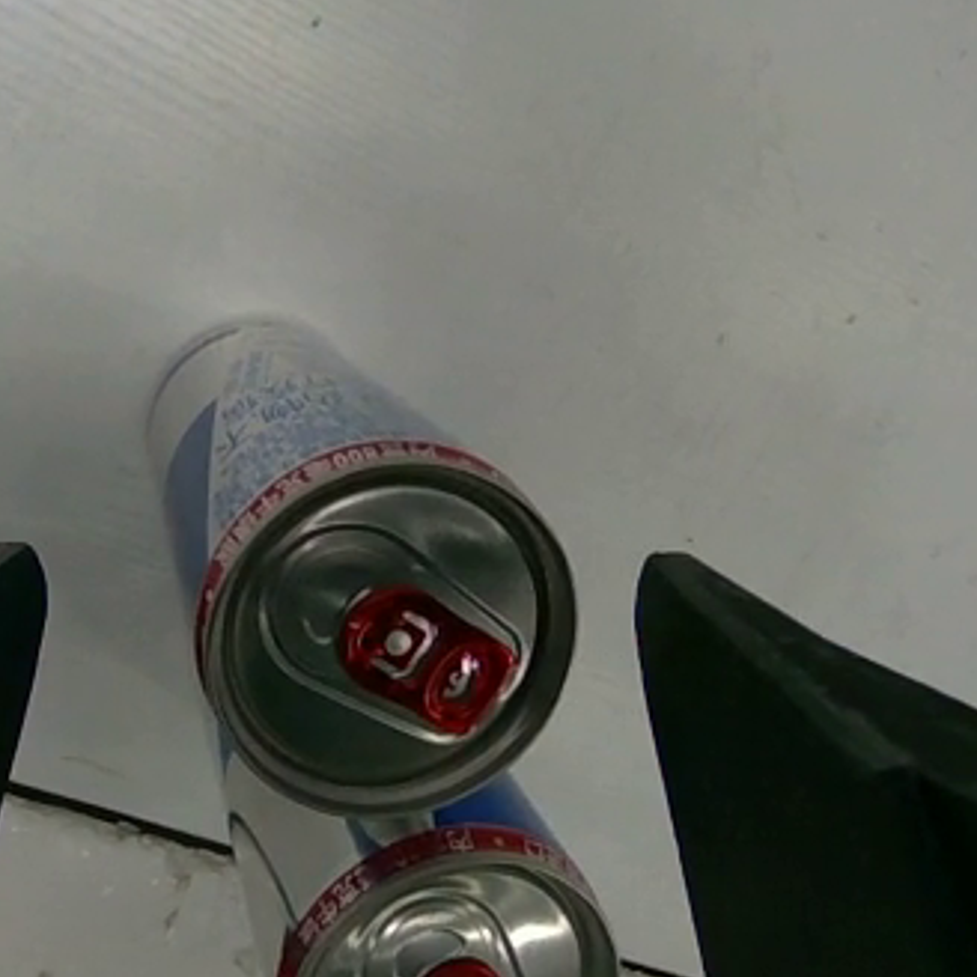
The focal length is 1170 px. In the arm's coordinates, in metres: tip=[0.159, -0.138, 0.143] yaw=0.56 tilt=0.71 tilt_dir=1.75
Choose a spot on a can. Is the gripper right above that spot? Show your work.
Can: pixel (376, 585)
Spot straight below the gripper: (338, 572)
Offset right in the picture ≈ 0.004 m
Offset up in the picture ≈ -0.001 m
Picture right, in the arm's axes = (cos(yaw), sin(yaw)) = (cos(0.56), sin(0.56)) = (0.847, 0.531)
Picture up, in the arm's axes = (-sin(yaw), cos(yaw)) = (-0.531, 0.847)
Move = offset right · picture right + offset up · picture up = 0.004 · (0.847, 0.531) + (-0.001) · (-0.531, 0.847) = (0.004, 0.001) m
Goal = tip + move = (0.159, -0.138) + (0.004, 0.001) = (0.163, -0.137) m
Length of the move = √(0.004² + 0.001²) = 0.004 m
Lined up (within 0.02 m)? 0.004 < 0.02, so yes
